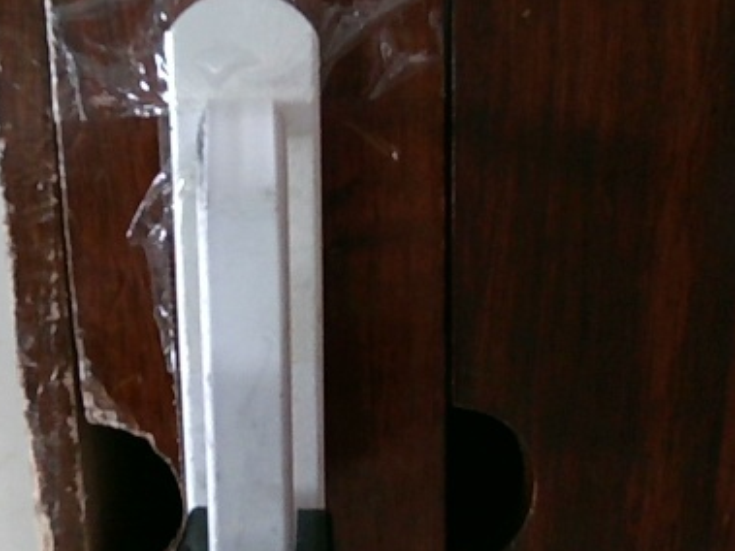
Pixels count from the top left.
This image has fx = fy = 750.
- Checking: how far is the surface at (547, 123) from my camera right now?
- Around 16.5 centimeters.
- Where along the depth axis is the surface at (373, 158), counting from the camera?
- Around 16.0 centimeters.
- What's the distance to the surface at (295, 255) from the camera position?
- Around 14.4 centimeters.
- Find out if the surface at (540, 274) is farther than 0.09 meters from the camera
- Yes.
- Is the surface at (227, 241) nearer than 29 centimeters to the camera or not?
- Yes.
